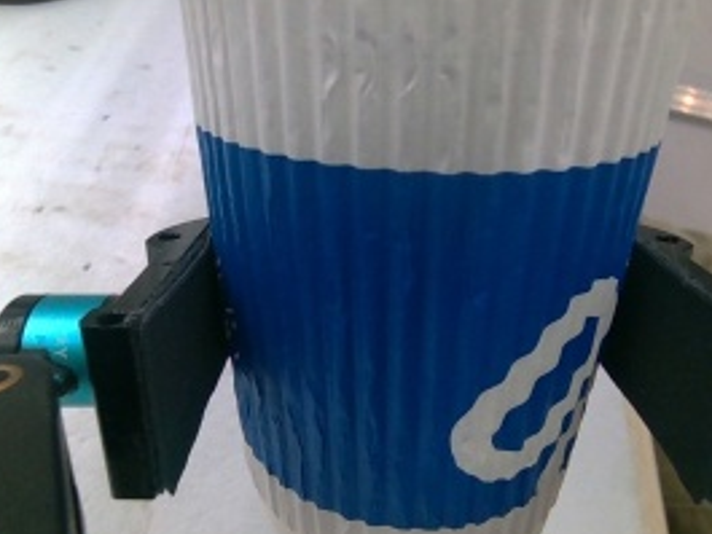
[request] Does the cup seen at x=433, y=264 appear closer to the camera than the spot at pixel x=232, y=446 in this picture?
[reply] Yes.
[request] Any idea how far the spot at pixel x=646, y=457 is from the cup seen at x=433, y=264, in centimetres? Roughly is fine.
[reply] 16
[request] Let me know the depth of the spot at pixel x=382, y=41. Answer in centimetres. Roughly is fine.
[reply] 6
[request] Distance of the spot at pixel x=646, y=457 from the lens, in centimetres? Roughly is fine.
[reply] 18
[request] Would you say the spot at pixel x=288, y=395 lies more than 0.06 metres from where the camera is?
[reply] Yes.
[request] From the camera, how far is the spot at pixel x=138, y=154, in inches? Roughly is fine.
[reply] 9
